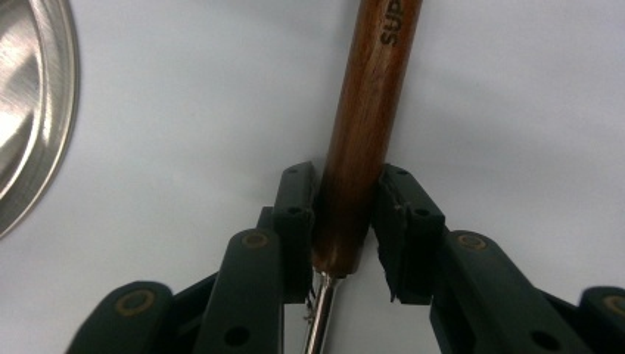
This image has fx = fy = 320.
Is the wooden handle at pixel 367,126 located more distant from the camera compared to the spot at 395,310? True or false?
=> false
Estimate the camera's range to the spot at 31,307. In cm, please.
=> Around 12 cm.
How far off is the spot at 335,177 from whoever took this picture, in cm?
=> Close to 9 cm.
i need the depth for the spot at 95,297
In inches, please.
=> The camera is 5 in from the spot at 95,297.
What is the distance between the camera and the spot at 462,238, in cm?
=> It's 7 cm away.
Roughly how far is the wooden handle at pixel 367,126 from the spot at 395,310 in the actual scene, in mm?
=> Approximately 76 mm.
